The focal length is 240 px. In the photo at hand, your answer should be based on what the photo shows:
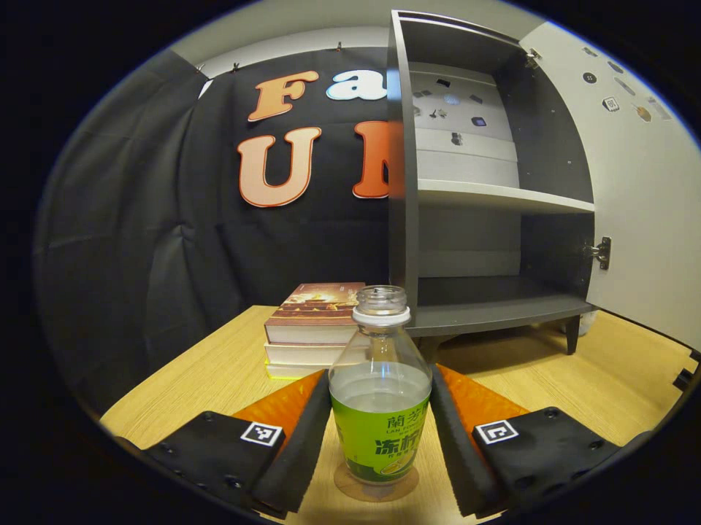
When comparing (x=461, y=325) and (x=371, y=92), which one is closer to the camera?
(x=461, y=325)

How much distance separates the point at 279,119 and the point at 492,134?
2.358ft

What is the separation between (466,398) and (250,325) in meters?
0.60

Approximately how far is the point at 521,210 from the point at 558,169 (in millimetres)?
160

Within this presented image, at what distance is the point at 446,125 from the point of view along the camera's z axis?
19.34 inches

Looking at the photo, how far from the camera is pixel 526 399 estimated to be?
21.5 centimetres

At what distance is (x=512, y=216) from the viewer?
0.49m

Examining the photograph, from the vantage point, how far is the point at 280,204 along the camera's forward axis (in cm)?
72.0

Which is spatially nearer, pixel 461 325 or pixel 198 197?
pixel 461 325

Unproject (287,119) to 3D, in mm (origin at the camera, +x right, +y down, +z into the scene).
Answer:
(-248, -583, 677)

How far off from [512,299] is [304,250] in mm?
603

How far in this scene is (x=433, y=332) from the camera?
29.2 cm

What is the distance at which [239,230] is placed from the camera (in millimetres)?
761

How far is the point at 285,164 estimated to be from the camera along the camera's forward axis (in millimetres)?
701

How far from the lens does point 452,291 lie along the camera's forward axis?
1.395ft

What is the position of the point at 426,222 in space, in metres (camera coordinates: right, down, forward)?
(0.174, -0.107, 0.510)

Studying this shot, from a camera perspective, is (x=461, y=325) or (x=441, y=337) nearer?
(x=461, y=325)

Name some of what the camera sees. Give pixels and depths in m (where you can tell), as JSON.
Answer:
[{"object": "round coaster", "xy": [376, 492]}, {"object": "grey cabinet", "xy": [490, 196], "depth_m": 0.263}, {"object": "light wooden table", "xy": [204, 380], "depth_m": 0.312}]
